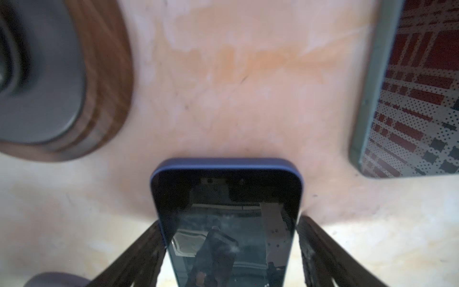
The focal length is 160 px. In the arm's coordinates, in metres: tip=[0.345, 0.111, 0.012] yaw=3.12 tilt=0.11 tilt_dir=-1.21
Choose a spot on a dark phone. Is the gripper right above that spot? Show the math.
Dark phone: at (228, 211)
Spot straight below the gripper: (230, 232)
Offset right in the image ≈ 0.000 m
Offset up in the image ≈ 0.020 m
Image right, in the arm's axes = (cos(yaw), sin(yaw)) = (cos(3.12), sin(3.12)) = (-1.000, 0.022)
Image up, in the arm's axes = (-sin(yaw), cos(yaw)) = (-0.022, -1.000)
Move = offset right × image right + offset up × image up = 0.000 × (-1.000, 0.022) + 0.020 × (-0.022, -1.000) = (0.000, -0.020) m
Target = tip + move = (0.345, 0.111) + (0.000, -0.020) = (0.345, 0.091) m
Distance to move = √(0.000² + (-0.020)²) = 0.02000 m
Lined up (within 0.02 m)? 0.02000 ≥ 0.02, so no
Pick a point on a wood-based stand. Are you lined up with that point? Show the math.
Wood-based stand: at (104, 99)
Spot straight below the gripper: (230, 232)
Offset right in the image ≈ -0.049 m
Offset up in the image ≈ 0.072 m
Image right, in the arm's axes = (cos(yaw), sin(yaw)) = (cos(3.12), sin(3.12)) = (-1.000, 0.022)
Image up, in the arm's axes = (-sin(yaw), cos(yaw)) = (-0.022, -1.000)
Move = offset right × image right + offset up × image up = -0.049 × (-1.000, 0.022) + 0.072 × (-0.022, -1.000) = (0.047, -0.073) m
Target = tip + move = (0.345, 0.111) + (0.047, -0.073) = (0.392, 0.038) m
Distance to move = √(0.047² + (-0.073)²) = 0.087 m
Lined up (within 0.02 m)? 0.087 ≥ 0.02, so no
